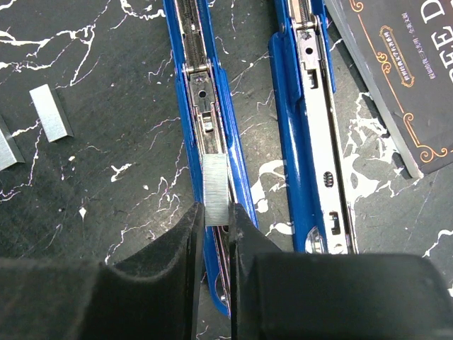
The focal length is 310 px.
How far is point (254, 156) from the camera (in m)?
0.192
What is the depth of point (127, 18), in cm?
19.3
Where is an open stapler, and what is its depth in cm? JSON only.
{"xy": [204, 106], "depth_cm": 16.6}
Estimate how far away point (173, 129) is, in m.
0.192
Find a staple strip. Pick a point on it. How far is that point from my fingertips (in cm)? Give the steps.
Where the fingertips would meet: at (216, 209), depth ≈ 14.9 cm
Staple strip: at (215, 190), depth ≈ 15.2 cm
Ahead = object depth - fingertip depth = 15.2 - 14.9 = 0.3 cm
Right of the fingertips ≈ -0.1 cm
Down from the fingertips ≈ -0.9 cm
Straight-line distance = sqrt(ahead^2 + right^2 + down^2) = sqrt(0.3^2 + (-0.1)^2 + (-0.9)^2) = 1.0 cm
